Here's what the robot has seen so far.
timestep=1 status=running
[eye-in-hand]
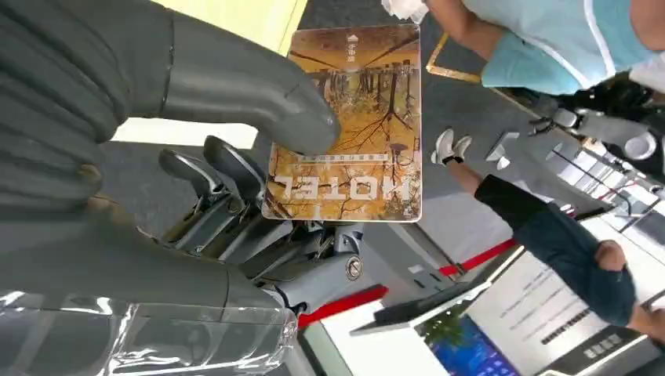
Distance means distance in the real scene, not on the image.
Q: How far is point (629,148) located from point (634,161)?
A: It comes to 0.07 m.
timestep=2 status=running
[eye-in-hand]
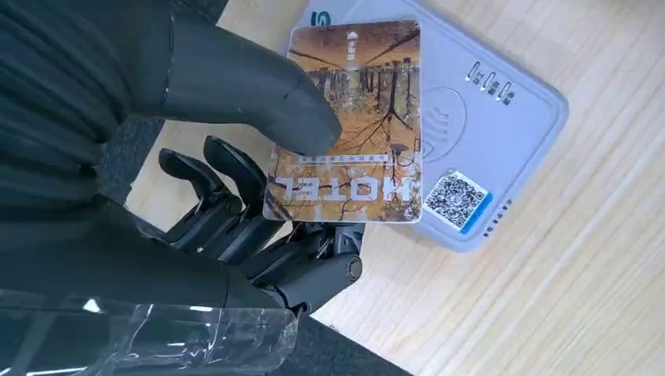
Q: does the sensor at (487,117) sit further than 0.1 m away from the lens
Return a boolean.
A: True
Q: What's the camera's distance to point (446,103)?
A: About 0.15 m from the camera.
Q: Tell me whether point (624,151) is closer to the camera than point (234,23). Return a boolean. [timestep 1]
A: False
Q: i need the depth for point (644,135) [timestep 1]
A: I'd say 1.41 m.
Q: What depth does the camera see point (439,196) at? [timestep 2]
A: The depth is 0.16 m.
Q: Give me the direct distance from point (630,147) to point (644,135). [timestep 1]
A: Best guess: 0.06 m.
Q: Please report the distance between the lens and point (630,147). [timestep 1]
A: 1.44 m, roughly.
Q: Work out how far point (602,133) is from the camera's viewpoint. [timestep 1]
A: Roughly 1.51 m.
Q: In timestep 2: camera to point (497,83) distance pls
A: The camera is 0.15 m from point (497,83).
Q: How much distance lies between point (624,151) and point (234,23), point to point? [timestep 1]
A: I get 1.72 m.
